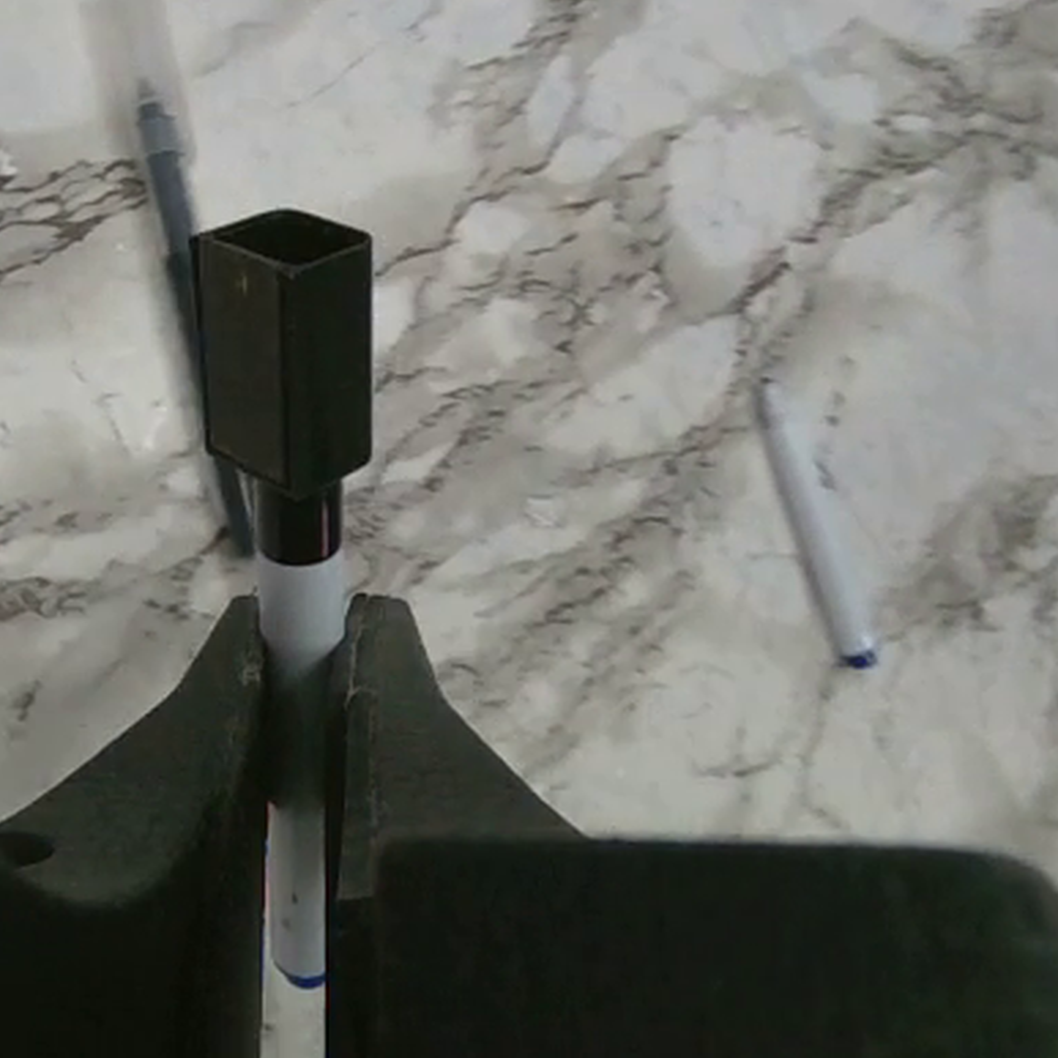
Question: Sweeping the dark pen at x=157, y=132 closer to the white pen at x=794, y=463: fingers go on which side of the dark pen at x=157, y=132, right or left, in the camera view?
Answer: left

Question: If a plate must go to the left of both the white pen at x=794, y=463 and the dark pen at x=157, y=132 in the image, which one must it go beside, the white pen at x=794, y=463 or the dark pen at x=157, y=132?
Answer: the dark pen

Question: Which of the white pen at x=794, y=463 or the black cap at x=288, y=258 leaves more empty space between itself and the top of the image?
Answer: the white pen

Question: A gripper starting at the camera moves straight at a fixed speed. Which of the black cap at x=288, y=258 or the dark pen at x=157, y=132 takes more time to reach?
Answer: the dark pen

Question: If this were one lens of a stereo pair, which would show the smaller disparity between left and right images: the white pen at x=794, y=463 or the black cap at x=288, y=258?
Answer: the white pen

